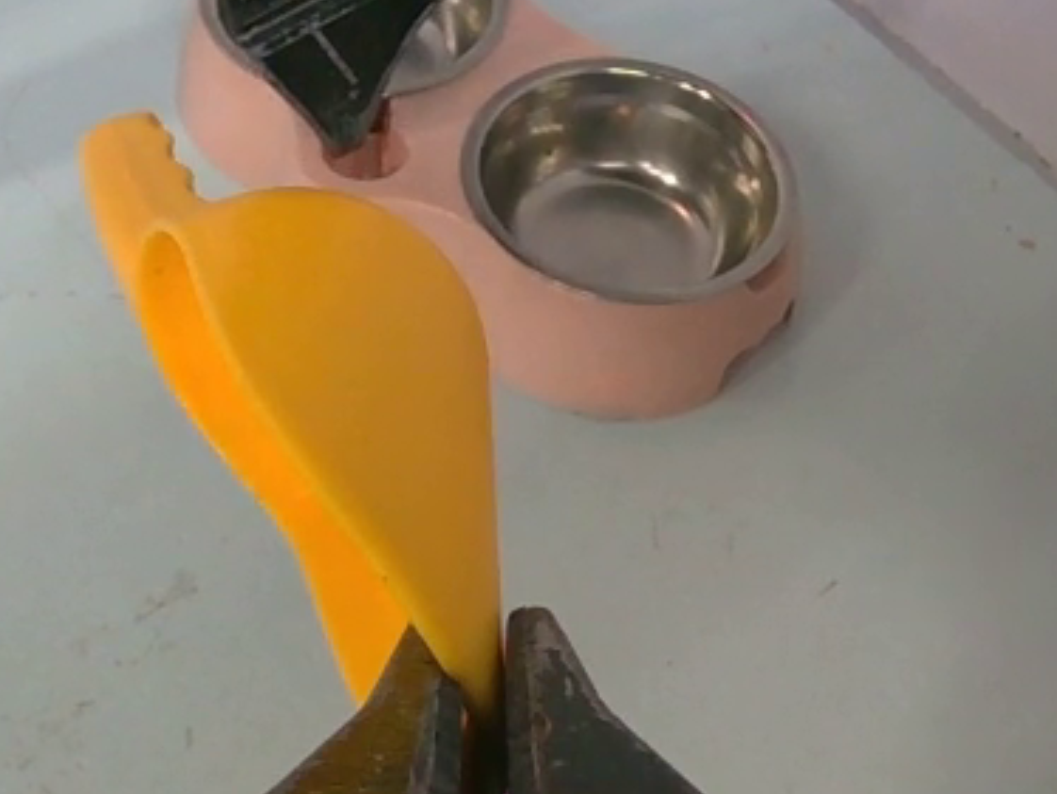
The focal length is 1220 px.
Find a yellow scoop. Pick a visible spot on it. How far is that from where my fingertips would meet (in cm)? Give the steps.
Where the fingertips would meet: at (484, 635), depth ≈ 14.9 cm
Yellow scoop: at (300, 303), depth ≈ 15.5 cm
Forward = object depth − fingertip depth = 15.5 − 14.9 = 0.6 cm
Right of the fingertips ≈ -2.3 cm
Down from the fingertips ≈ -4.1 cm
Straight-line distance = √(forward² + right² + down²) = √(0.6² + (-2.3)² + (-4.1)²) = 4.7 cm
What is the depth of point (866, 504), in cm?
47.4
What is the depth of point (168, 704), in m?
0.412
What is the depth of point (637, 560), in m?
0.454
